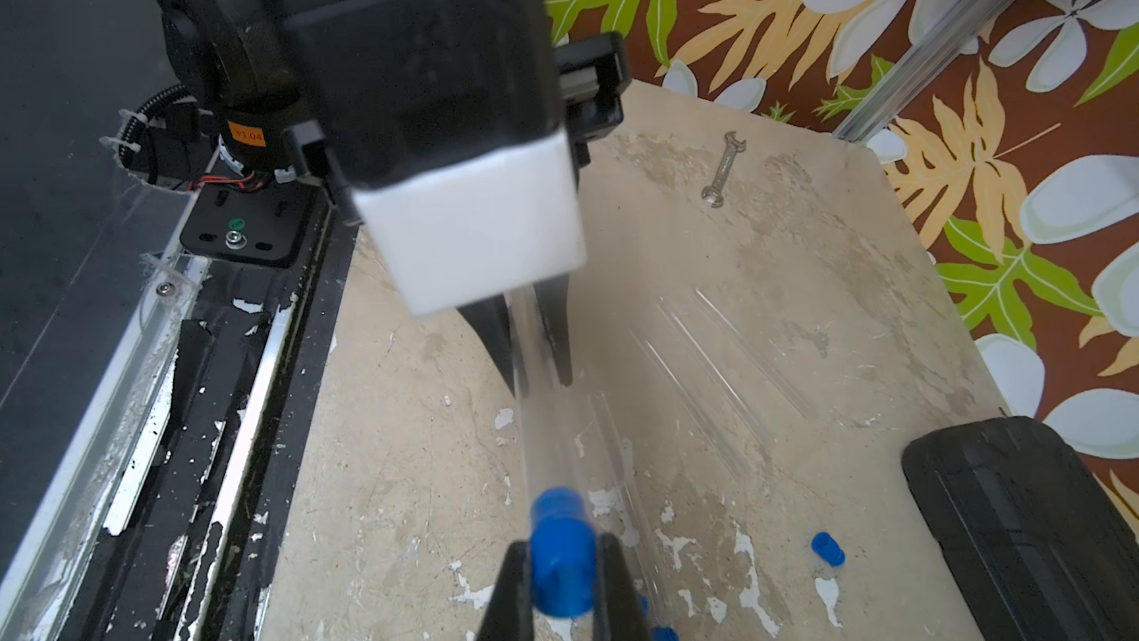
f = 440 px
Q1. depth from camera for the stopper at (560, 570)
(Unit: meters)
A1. 0.084 m

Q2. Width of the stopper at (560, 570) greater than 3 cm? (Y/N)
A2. N

